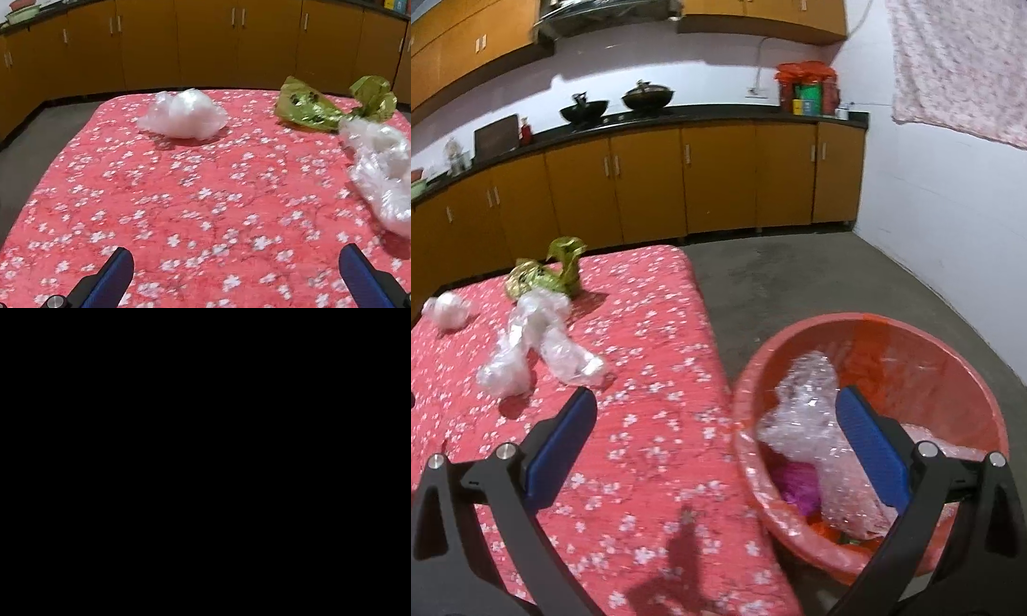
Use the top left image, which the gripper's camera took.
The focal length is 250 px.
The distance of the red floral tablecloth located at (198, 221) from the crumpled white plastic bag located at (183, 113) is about 0.119 m.
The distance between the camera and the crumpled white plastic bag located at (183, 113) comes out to 0.255 m.
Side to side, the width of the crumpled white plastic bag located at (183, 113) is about 0.053 m.
